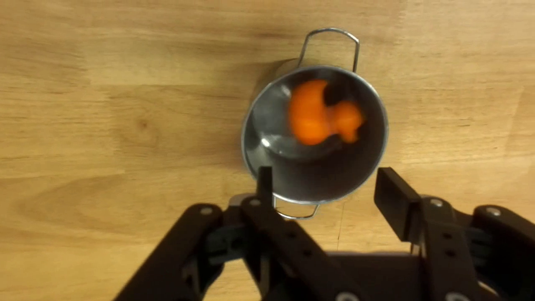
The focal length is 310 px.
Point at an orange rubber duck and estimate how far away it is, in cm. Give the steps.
Pixel: (318, 120)
Edges: (289, 113), (359, 110)
Apparent size = √((359 - 289)² + (113 - 110)²) = 70 px
Actual size ≈ 5.4 cm
Depth = focal length · actual size / apparent size = 310 · 5.4 / 70 = 23.9 cm
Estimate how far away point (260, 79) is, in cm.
24.8
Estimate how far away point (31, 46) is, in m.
0.22
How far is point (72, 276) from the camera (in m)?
0.30
